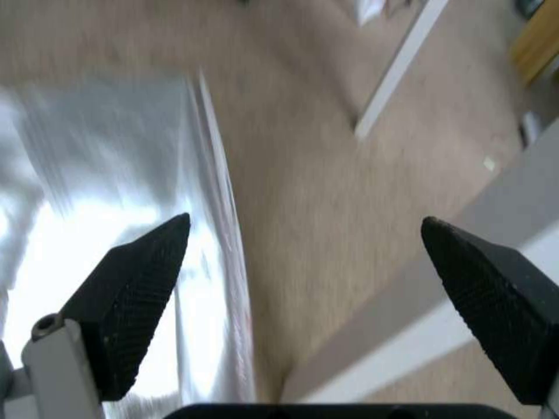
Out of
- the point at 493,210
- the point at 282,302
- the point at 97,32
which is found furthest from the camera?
the point at 97,32

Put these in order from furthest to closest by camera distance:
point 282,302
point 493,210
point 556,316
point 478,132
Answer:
point 478,132
point 282,302
point 493,210
point 556,316

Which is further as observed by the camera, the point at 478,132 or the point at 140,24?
the point at 478,132

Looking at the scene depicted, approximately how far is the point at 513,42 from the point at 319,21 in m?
1.265

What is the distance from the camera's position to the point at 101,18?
57.7 centimetres

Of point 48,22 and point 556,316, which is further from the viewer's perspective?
point 48,22

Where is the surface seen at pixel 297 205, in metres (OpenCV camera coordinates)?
(0.034, -0.010, 0.530)

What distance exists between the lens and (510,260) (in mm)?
84

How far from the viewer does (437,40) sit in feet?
3.649

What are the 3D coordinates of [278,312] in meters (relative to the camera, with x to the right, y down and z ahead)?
(-0.001, 0.116, 0.434)

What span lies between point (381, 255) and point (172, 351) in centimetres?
38.5

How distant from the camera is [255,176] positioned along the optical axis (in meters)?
0.529

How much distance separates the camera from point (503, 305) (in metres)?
0.076

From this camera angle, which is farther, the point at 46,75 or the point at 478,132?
the point at 478,132

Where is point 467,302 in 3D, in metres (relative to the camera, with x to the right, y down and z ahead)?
(0.062, 0.022, 0.092)

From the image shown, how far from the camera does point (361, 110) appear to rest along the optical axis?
0.747 metres

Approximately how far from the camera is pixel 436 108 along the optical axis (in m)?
0.880

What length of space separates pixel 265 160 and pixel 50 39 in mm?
426

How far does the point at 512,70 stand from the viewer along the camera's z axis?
1.280m

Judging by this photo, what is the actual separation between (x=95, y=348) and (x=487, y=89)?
54.36 inches

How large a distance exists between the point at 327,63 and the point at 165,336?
0.673 metres

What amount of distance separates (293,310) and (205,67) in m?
0.437

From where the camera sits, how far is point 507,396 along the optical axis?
1.595ft
